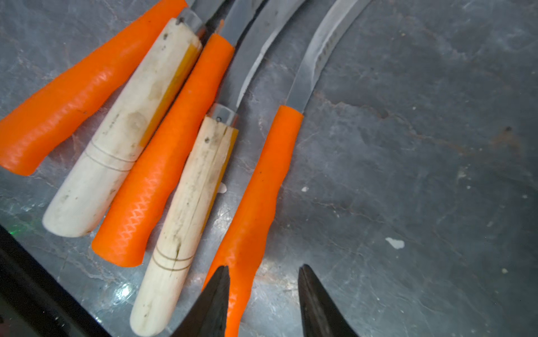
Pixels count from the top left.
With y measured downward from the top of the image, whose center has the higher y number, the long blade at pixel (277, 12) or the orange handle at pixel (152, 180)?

The orange handle

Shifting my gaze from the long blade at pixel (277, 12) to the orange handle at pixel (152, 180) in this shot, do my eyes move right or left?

Left

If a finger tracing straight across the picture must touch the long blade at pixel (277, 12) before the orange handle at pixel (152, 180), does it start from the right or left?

Right

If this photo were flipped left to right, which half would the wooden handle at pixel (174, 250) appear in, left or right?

Right

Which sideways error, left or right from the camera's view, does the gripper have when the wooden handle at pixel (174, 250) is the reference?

Right

